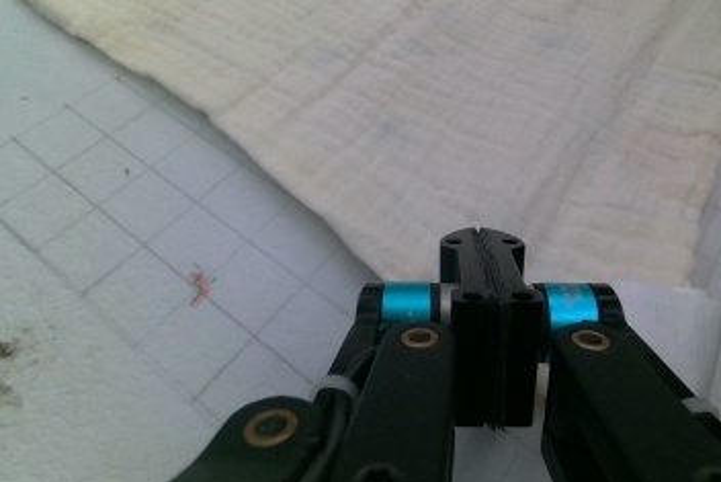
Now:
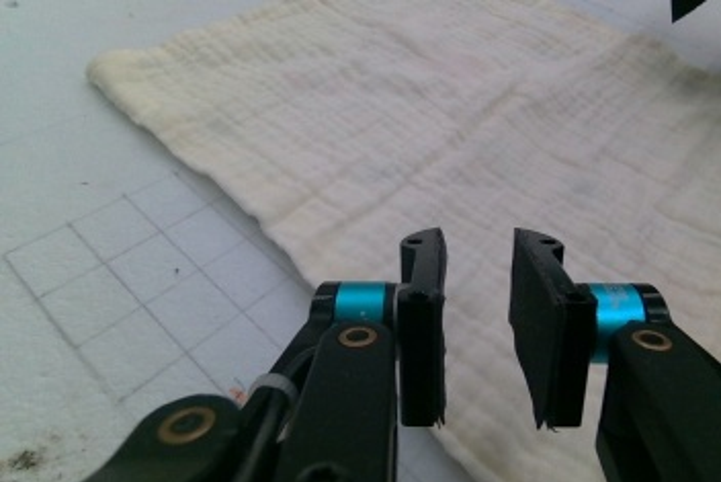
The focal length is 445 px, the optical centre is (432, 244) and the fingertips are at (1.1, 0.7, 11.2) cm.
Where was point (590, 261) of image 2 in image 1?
[563, 105]
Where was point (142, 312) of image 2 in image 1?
[96, 213]
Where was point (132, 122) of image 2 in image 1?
[66, 32]
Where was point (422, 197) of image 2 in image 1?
[378, 74]
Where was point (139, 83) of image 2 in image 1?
out of view
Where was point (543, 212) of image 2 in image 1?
[510, 69]
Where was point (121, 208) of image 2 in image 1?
[65, 118]
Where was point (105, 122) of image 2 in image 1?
[38, 35]
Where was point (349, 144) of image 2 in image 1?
[297, 28]
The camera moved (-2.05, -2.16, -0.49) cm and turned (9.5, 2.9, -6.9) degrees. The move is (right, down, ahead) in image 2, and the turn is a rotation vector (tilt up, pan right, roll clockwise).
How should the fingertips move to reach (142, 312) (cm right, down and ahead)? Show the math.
Same point in image 1: (96, 213)
Lens distortion: small
Without the rotation = (96, 213) rotated by (-9.5, -2.9, 6.9) degrees = (63, 244)
Shift in x = 63 - 142 = -79 px
Pixels from centre = 63 - 432 = -369 px
Depth = (focal length * move right - pixels from centre * move ahead) / shift = (445 * (-2.05) - (-369) * (-0.49)) / (-79) = (-912.25 - 180.81) / (-79) = -1093.06 / (-79) = 13.8 cm
Right of the camera = (x - centre x) * depth / focal length = (142 - 432) * 13.8 / 445 = -9.0 cm
Down from the camera = (y - centre y) * depth / focal length = (312 - 244) * 13.8 / 445 = 2.1 cm
From the fingertips = (right, down, depth) - fingertips = (-9.0, 2.1, 13.8) - (1.1, 0.7, 11.2) = (-10.1, 1.4, 2.6) cm
Would closing now pinch that exact spot? no
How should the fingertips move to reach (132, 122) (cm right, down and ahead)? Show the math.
Same point in image 1: (66, 32)
Lens distortion: small
Without the rotation = (66, 32) rotated by (-9.5, -2.9, 6.9) degrees = (78, 69)
Shift in x = 78 - 132 = -54 px
Pixels from centre = 78 - 432 = -354 px
Depth = (focal length * move right - pixels from centre * move ahead) / shift = (445 * (-2.05) - (-354) * (-0.49)) / (-54) = (-912.25 - 173.46) / (-54) = -1085.71 / (-54) = 20.1 cm
Right of the camera: about -13.7 cm
Down from the camera: about -5.6 cm
From the fingertips = (right, down, depth) - fingertips = (-13.7, -5.6, 20.1) - (1.1, 0.7, 11.2) = (-14.8, -6.3, 8.9) cm
Would closing now pinch that exact spot? no
